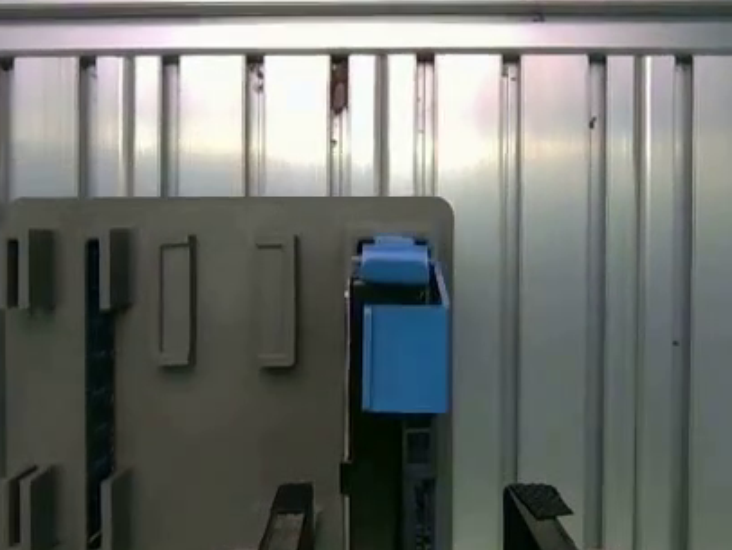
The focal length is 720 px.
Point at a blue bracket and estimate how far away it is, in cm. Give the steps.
Location: (402, 334)
Edge pixels: (401, 236), (408, 414)
Size in the image = sqrt((408 - 401)**2 + (414 - 236)**2) = 178 px
Actual size ~ 4.4 cm
Distance from the camera = focal length * actual size / size in the image = 720 * 4.4 / 178 = 17.8 cm
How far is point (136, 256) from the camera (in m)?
0.325
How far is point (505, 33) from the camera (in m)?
0.330
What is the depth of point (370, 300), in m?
0.176
